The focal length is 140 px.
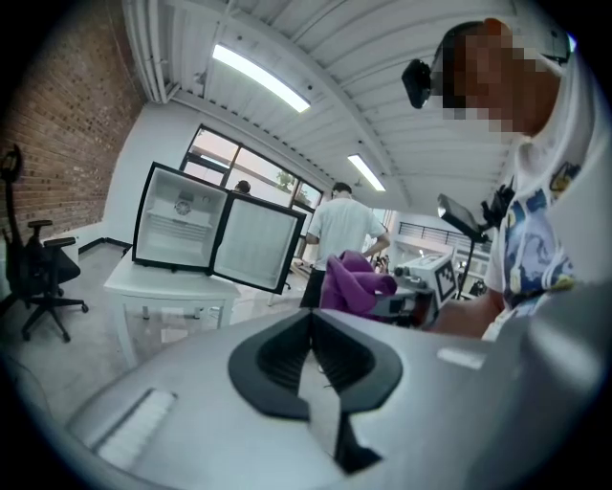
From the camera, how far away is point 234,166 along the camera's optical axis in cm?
253.7

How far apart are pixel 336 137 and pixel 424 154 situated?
4.578ft

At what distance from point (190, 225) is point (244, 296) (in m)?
1.51

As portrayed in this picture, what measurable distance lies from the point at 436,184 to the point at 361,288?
3203 millimetres

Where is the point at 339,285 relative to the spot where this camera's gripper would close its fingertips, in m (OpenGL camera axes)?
(0.034, -0.006, -0.067)

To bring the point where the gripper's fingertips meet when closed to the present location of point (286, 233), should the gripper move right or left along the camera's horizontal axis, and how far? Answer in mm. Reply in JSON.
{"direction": "left", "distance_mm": 109}

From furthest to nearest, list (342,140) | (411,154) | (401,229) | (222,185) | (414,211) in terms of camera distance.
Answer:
(401,229)
(414,211)
(222,185)
(342,140)
(411,154)

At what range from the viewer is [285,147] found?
2.72 meters

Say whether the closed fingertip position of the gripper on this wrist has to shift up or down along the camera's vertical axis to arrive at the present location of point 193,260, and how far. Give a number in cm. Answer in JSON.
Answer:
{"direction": "down", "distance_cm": 6.2}

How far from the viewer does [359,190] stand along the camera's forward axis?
3.86 meters

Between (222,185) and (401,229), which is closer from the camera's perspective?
(222,185)

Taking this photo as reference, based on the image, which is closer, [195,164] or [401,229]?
[195,164]

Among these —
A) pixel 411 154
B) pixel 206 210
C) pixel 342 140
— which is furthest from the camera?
pixel 342 140

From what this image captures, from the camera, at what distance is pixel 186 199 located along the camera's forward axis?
657mm

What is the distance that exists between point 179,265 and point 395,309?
2.727ft

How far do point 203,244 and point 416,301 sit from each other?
99.8 cm

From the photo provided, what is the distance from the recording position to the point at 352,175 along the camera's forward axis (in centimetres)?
314.6

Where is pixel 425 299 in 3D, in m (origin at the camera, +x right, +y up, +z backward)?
(0.170, -0.087, -0.166)

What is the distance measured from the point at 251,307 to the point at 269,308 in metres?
0.24

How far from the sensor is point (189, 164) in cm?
201.0

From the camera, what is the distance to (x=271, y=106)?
65.72 inches

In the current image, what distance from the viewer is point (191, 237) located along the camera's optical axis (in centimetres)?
72.4

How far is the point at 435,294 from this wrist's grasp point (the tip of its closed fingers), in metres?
0.19

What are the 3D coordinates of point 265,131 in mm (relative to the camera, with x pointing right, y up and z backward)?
(-811, 2083, -2359)

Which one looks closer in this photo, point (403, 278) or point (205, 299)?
point (403, 278)

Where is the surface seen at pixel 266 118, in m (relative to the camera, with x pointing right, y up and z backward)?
(-0.686, 2.030, -1.954)

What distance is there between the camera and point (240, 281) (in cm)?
65.6
